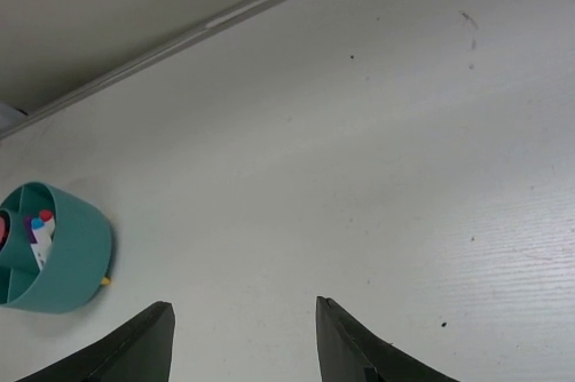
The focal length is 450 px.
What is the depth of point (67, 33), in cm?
65.1
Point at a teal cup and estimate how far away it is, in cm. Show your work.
Position in the image: (12, 279)
Edges: (28, 310), (68, 195)
Apparent span = √((68 - 28)² + (310 - 195)²) = 122 px
True span ≈ 13.2 cm
Depth = focal length · true span / apparent span = 450 · 13.2 / 122 = 48.7 cm
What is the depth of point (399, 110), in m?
0.41
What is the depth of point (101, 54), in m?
0.70
